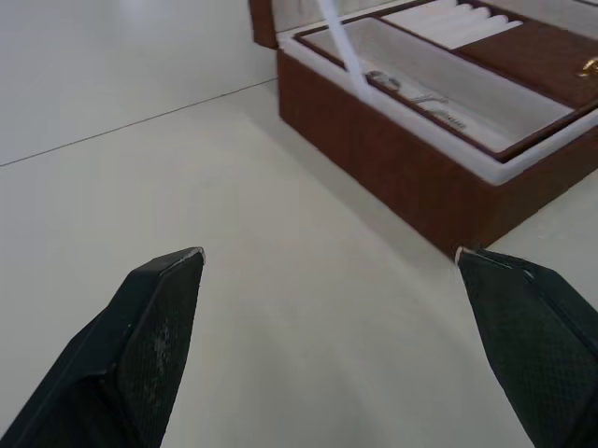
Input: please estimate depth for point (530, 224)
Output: 0.202 metres.
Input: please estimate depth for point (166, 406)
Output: 0.072 metres.
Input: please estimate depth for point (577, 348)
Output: 0.059 metres.
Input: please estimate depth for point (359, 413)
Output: 0.138 metres.
